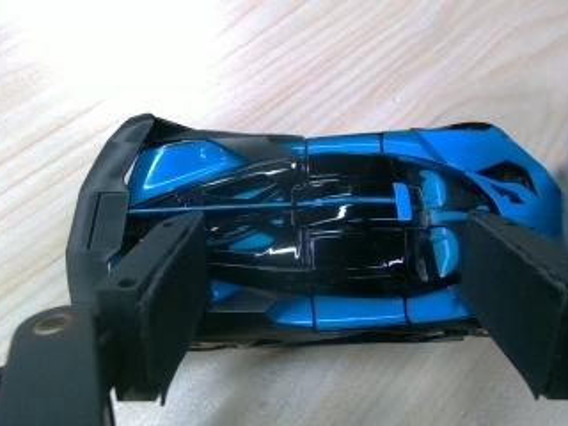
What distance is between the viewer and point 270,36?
18.6cm

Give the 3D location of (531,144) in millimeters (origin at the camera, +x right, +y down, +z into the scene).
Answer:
(100, -28, 152)

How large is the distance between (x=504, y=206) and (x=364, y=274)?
0.137ft

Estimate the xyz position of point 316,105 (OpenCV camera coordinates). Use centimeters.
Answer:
(1.4, -4.6, 16.5)

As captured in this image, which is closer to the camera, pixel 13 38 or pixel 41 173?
pixel 41 173

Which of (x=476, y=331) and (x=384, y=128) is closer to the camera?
(x=476, y=331)

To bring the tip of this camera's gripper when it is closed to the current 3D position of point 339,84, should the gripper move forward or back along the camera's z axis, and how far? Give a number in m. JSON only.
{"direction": "forward", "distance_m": 0.057}

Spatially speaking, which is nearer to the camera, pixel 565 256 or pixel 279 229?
pixel 565 256

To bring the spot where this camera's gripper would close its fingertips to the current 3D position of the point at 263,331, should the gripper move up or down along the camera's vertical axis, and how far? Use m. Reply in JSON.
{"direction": "down", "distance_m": 0.020}

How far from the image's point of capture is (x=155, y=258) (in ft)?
0.237

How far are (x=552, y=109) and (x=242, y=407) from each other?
16.9 cm

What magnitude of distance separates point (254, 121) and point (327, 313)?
97 mm

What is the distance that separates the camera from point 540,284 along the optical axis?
0.067 metres

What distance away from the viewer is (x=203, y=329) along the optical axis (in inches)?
3.65

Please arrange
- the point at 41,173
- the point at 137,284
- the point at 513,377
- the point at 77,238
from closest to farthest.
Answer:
the point at 137,284
the point at 77,238
the point at 513,377
the point at 41,173

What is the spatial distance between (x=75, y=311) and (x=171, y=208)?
3.8 cm

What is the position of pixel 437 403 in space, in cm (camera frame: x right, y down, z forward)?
(4.6, 5.7, 11.2)

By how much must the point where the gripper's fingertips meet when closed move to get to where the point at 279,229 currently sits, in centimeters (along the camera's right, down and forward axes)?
(-1.5, -0.3, -1.8)

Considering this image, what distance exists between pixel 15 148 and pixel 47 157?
0.60 inches

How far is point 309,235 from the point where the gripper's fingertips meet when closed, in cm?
2.0

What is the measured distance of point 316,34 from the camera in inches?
7.31

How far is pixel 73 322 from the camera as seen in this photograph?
0.063 meters

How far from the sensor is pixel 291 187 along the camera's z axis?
99 millimetres

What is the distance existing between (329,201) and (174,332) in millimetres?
47

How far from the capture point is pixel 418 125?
15.8cm

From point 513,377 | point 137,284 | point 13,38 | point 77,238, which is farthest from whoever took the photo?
point 13,38

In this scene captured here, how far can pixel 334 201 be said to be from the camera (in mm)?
97
